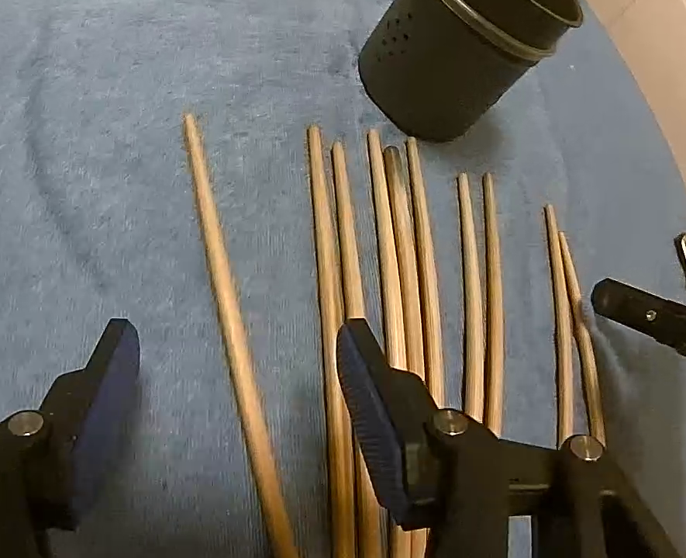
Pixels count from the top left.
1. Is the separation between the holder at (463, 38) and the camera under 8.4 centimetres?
no
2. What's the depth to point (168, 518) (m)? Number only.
0.135
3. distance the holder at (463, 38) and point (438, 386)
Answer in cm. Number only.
14.4
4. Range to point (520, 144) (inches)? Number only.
11.2
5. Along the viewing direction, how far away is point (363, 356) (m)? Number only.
0.107
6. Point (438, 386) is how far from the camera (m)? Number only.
0.189
